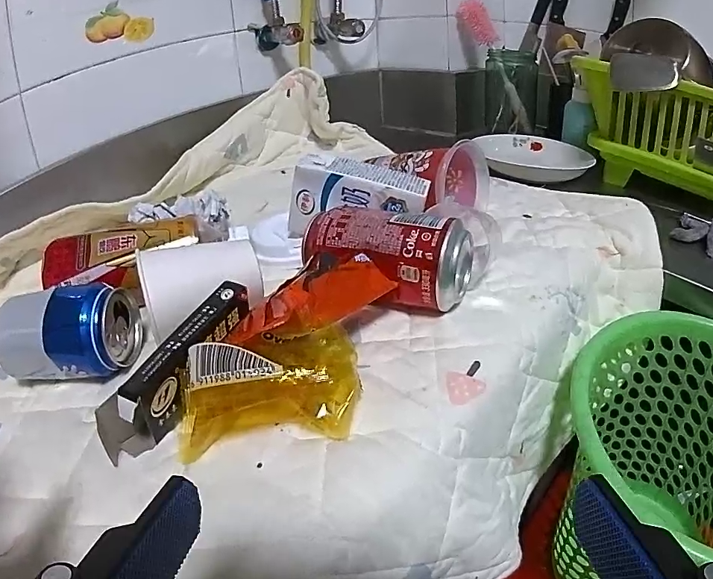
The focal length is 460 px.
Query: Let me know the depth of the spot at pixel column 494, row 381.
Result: About 26.8 cm.
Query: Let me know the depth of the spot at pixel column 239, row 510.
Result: About 20.0 cm.
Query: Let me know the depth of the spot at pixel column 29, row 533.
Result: About 18.3 cm.
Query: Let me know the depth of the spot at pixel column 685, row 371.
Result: About 37.0 cm.
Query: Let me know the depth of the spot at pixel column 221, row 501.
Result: About 20.5 cm.
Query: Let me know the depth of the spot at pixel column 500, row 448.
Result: About 27.2 cm.
